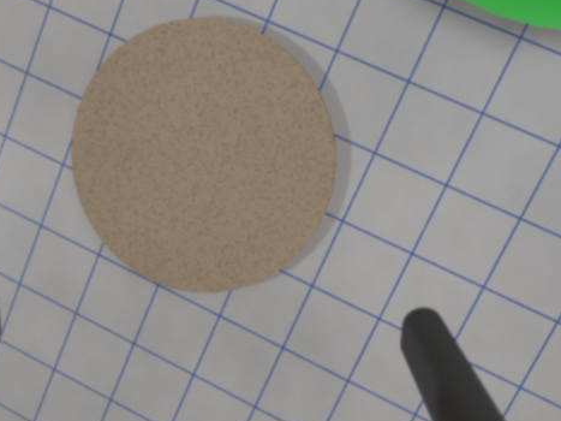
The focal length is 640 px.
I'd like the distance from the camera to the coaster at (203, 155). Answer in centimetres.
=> 23.1 cm.
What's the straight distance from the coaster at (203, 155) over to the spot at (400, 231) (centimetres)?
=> 7.5 cm.
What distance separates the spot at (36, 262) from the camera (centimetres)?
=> 25.4 cm.
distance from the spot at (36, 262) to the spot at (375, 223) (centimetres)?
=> 13.4 cm.
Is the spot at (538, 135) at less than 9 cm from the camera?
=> No.
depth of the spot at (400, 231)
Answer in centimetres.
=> 22.7 cm.
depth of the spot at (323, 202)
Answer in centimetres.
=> 22.6 cm.
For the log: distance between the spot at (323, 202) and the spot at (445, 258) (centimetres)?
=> 4.6 cm.
